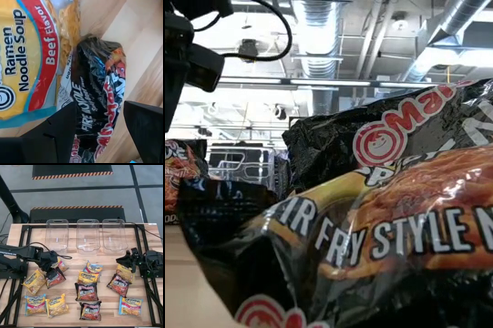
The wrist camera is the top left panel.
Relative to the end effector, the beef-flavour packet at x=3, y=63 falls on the left.
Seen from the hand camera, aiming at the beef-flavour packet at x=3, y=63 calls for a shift up.
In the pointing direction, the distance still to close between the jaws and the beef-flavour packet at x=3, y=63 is 0.02 metres.
